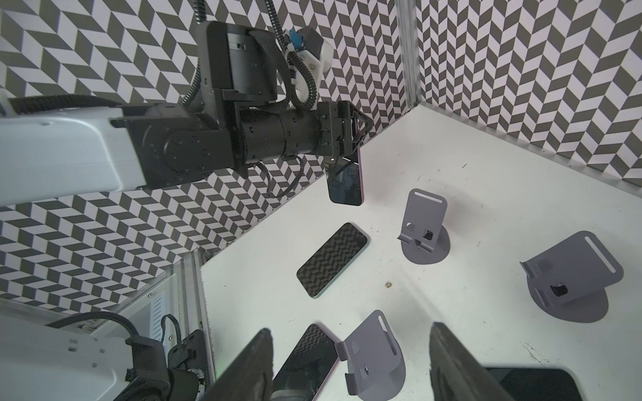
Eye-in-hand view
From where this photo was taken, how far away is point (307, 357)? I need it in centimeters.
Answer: 37.2 centimeters
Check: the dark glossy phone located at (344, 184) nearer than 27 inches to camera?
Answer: yes
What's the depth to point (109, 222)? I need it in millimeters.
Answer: 517 millimeters
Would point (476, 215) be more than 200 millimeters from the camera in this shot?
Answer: yes
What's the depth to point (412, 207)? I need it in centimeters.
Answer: 35.6 centimeters
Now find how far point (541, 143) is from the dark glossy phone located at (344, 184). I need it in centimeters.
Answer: 39.0 centimeters
